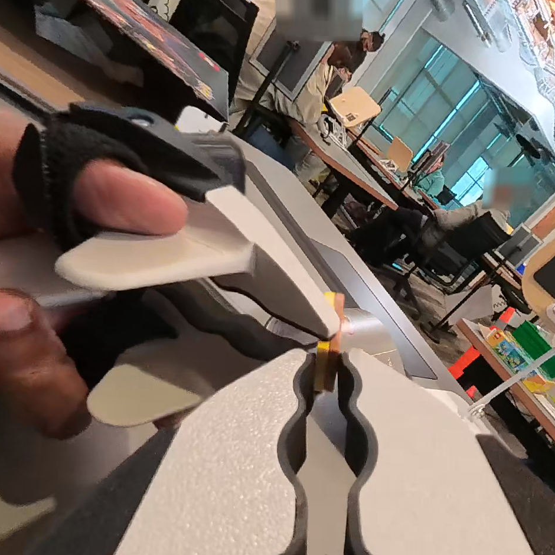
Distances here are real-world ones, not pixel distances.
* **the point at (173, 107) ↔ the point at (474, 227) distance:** 139 inches
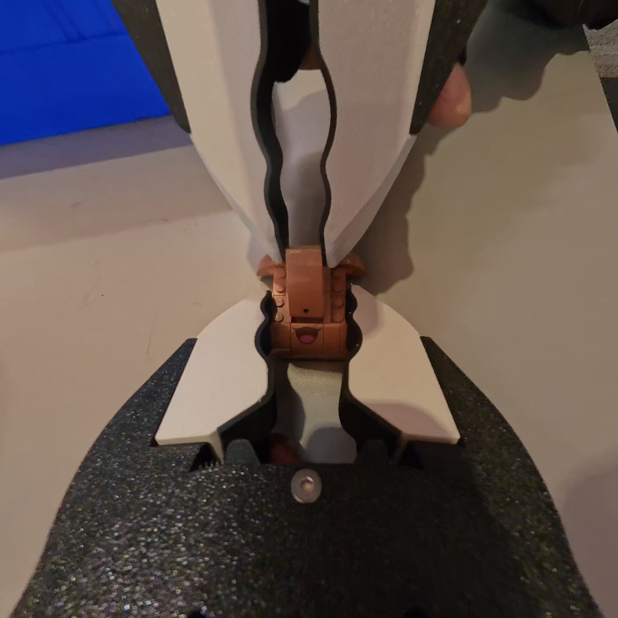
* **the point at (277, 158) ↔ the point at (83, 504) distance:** 4 inches
